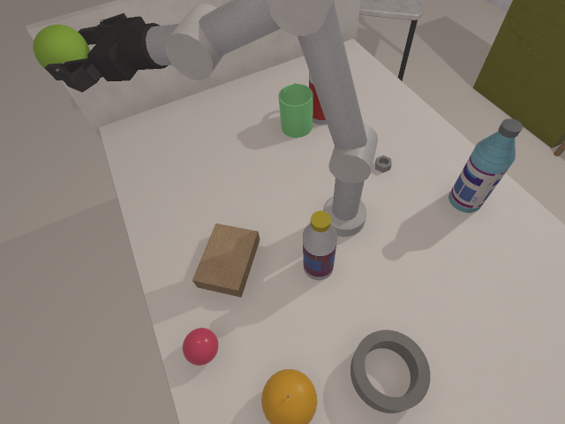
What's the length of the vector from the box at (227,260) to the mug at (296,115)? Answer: 0.365 m
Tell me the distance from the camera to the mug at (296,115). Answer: 0.793 m
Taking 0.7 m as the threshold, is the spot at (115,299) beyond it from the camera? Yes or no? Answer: Yes
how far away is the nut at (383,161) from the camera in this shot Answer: 0.784 m
